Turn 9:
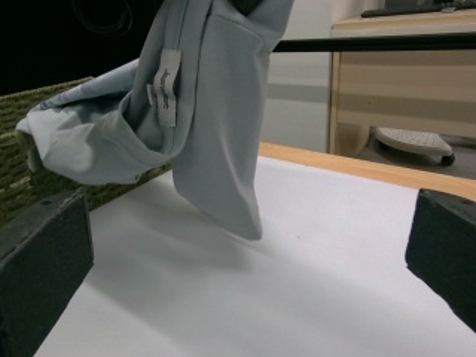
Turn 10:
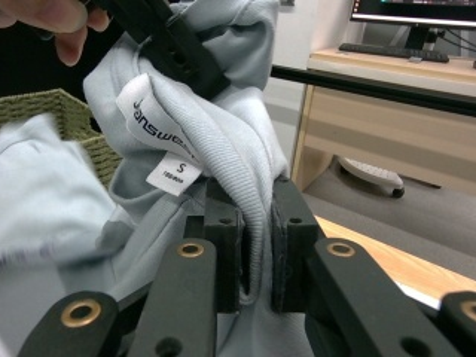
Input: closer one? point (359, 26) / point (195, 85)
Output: Point (195, 85).
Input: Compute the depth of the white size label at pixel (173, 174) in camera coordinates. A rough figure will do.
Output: 12cm.
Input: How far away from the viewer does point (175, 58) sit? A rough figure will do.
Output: 15cm.
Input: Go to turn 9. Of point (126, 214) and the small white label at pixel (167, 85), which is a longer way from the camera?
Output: Point (126, 214).
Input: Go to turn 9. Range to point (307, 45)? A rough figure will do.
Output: 112cm.
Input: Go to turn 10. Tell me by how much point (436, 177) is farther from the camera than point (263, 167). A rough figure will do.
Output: 123cm.
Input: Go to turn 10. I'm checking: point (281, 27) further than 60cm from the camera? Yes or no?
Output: Yes.
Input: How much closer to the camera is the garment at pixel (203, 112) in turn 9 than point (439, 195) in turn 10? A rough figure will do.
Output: 169cm.
